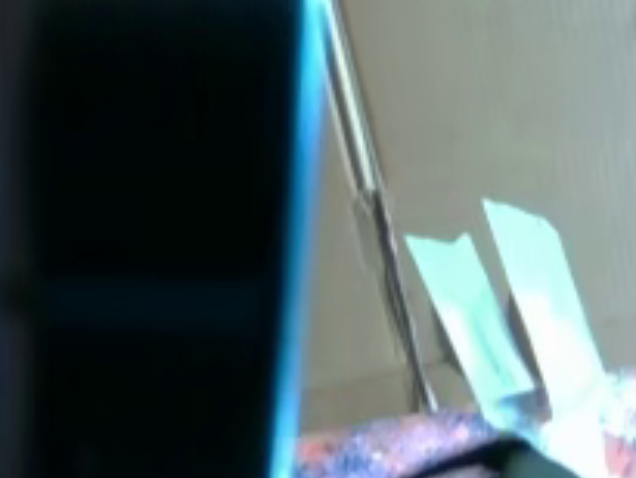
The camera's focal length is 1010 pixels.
measured depth of pixel (x=302, y=57) (mm): 47
distance between pixel (x=392, y=290) and pixel (x=414, y=178) (mm): 104
pixel (x=414, y=178) distance from lens (mm): 921
farther of pixel (x=438, y=63) and pixel (x=48, y=246): pixel (x=438, y=63)
pixel (x=376, y=72) depth (from camera) (mm): 887
